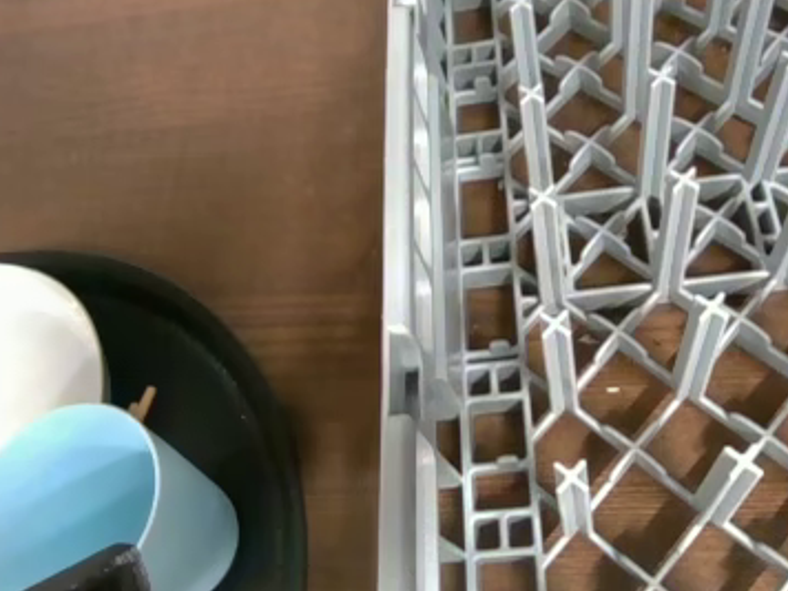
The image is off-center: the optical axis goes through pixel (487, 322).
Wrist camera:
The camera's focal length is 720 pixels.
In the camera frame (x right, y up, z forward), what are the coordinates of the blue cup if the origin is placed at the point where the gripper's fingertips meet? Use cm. -16.4, -3.3, 19.9
